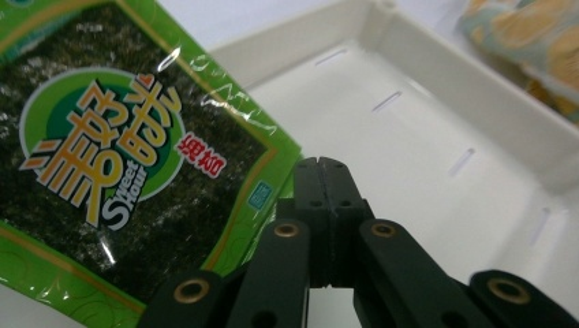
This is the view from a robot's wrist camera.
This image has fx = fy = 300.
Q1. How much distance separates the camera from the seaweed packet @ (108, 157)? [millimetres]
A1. 110 mm

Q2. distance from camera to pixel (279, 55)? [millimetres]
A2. 195 mm

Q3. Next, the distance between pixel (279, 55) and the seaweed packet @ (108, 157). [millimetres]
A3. 126 mm

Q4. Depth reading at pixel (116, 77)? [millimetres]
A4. 111 mm

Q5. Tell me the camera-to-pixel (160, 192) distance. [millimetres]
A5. 118 mm

